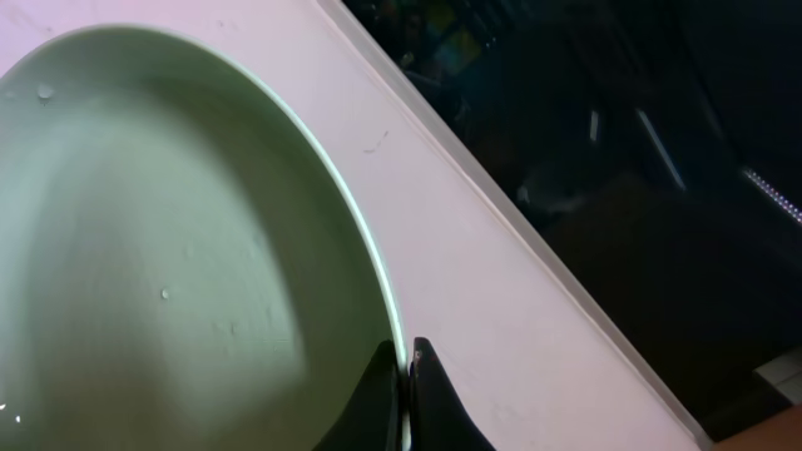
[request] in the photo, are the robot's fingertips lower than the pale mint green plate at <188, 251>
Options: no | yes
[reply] yes
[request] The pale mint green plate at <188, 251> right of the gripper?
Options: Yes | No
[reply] No
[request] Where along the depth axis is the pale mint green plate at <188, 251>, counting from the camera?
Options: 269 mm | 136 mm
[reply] 136 mm
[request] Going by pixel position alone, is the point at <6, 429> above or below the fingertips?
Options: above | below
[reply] below
